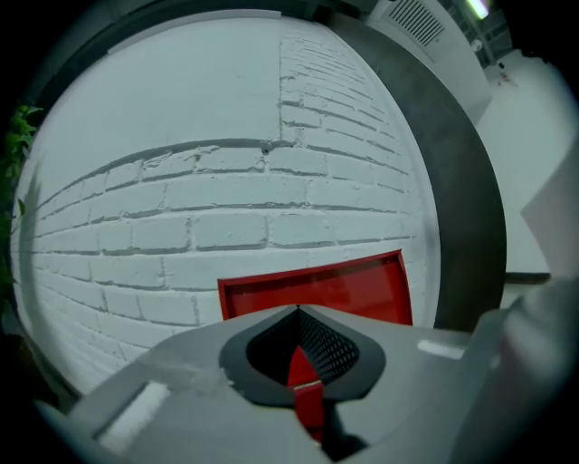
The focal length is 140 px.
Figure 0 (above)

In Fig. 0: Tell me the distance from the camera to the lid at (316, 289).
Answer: 0.215 metres.
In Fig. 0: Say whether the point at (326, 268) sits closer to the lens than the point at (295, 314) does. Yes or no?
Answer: No.
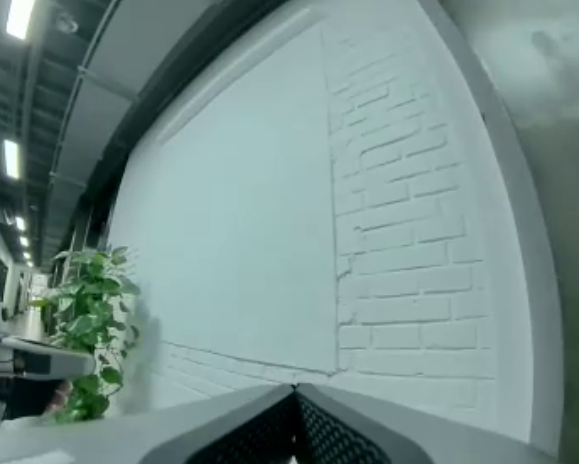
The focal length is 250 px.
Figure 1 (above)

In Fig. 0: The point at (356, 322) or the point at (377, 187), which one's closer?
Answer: The point at (356, 322).
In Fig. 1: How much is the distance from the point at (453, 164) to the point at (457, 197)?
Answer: 0.093 metres.
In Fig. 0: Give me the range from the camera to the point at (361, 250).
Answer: 0.245 metres.
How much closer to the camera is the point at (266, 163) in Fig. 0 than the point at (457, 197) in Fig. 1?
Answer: 0.322 metres.
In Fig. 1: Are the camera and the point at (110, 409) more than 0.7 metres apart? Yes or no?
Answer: Yes.
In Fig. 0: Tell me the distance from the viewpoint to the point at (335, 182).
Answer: 0.244 metres.
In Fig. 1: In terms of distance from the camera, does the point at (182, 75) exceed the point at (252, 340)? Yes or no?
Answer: Yes.
